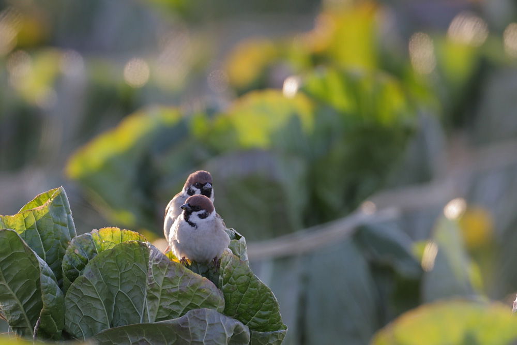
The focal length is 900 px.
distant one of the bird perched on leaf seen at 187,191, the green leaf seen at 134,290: The bird perched on leaf.
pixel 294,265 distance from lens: 184 cm.
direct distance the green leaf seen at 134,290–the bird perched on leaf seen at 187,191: 30 cm.
